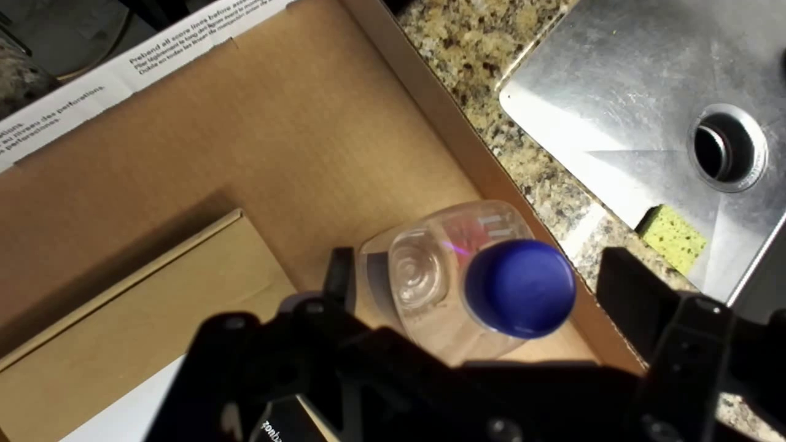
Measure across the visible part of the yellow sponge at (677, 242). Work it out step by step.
True size ≈ 7.5 cm
Edges: (645, 213), (696, 259)
Size in pixels = sqrt((696 - 645)^2 + (259 - 213)^2) = 69 px
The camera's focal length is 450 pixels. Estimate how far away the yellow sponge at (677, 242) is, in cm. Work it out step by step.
Depth = focal length * true size / size in pixels = 450 * 7.5 / 69 = 48.9 cm
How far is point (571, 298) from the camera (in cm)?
13.5
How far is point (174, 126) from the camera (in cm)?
29.1
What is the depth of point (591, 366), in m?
0.099
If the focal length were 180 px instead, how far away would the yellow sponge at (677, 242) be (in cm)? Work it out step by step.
Depth = focal length * true size / size in pixels = 180 * 7.5 / 69 = 19.6 cm
